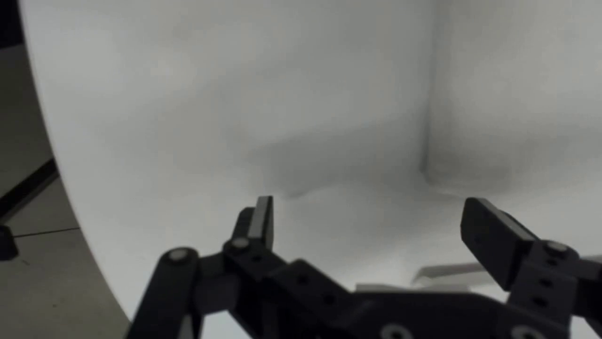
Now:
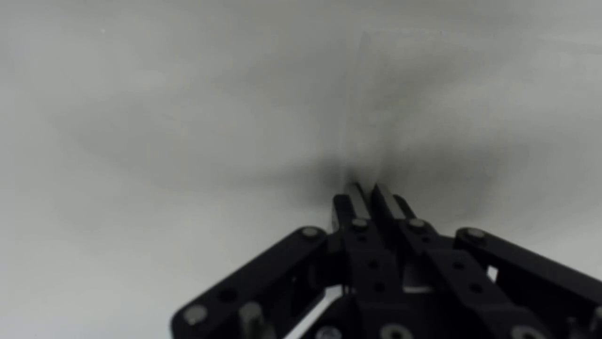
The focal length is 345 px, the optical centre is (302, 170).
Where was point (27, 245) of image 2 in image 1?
[124, 158]
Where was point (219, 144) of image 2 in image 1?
[305, 18]
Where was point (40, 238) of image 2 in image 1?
[135, 148]
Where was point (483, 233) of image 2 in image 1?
on the gripper
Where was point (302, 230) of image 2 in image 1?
on the gripper
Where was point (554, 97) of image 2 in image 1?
out of view
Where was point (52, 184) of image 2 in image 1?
[143, 85]
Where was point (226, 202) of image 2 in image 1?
[314, 89]
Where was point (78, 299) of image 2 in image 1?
[174, 216]
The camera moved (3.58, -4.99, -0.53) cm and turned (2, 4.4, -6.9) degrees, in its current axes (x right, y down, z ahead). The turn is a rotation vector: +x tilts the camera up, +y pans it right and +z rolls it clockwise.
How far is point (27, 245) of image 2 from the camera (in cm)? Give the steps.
Same point in image 1: (124, 158)
Lens distortion: small
With the camera's turn undone = (124, 158) rotated by (-2, -4.4, 6.9) degrees = (92, 146)
Parallax in y = 146 - 245 = -99 px
Pixels from centre = 146 - 170 = -24 px
Depth = (focal length × move down - pixels from centre × move ahead) / parallax = (345 × (-4.99) - (-24) × (-0.53)) / (-99) = (-1721.55 - 12.72) / (-99) = -1734.27 / (-99) = 17.5 cm
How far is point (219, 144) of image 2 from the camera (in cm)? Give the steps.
Same point in image 1: (305, 18)
Lens distortion: small
With the camera's turn undone = (305, 18) rotated by (-2, -4.4, 6.9) degrees = (296, 32)
Parallax in y = 32 - 144 = -112 px
Pixels from centre = 32 - 170 = -138 px
Depth = (focal length × move down - pixels from centre × move ahead) / parallax = (345 × (-4.99) - (-138) × (-0.53)) / (-112) = (-1721.55 - 73.14) / (-112) = -1794.69 / (-112) = 16.0 cm
